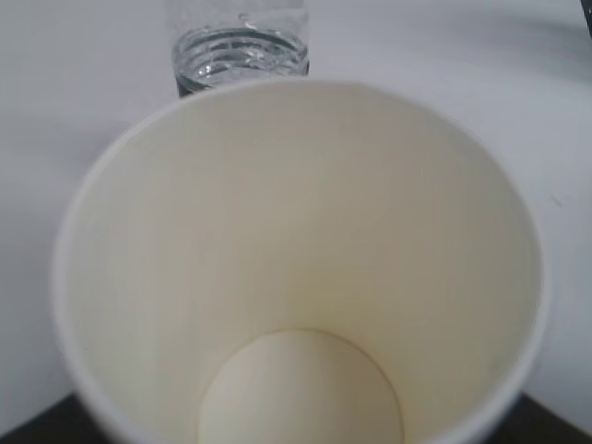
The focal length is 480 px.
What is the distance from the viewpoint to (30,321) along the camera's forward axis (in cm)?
20.5

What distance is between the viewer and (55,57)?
1.139 ft

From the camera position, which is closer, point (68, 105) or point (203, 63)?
point (203, 63)

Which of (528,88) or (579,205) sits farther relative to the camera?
(528,88)

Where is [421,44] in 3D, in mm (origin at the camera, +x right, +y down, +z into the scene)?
(101, -142, 383)

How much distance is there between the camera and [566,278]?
232 mm

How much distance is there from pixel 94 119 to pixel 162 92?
0.048 m

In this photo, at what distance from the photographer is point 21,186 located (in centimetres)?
25.8

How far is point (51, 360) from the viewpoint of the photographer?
0.194m

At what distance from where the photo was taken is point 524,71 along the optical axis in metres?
0.360

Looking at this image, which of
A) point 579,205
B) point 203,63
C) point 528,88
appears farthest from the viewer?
point 528,88

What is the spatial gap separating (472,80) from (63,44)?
0.994ft

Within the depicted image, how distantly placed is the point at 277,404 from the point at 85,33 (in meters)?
0.337

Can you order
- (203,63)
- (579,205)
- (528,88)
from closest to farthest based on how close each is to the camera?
(203,63) → (579,205) → (528,88)

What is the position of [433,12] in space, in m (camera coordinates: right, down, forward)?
(0.123, -0.188, 0.429)

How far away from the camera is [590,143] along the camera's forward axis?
0.304 metres

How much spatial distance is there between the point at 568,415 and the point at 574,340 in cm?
3.5

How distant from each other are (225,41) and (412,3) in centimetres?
30.3

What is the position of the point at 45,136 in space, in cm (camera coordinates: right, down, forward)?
(-14.9, -5.1, 28.7)

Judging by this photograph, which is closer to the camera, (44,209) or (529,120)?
(44,209)

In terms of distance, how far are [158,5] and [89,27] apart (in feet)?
0.217

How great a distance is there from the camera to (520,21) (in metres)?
0.425

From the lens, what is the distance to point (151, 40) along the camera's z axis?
0.368 meters
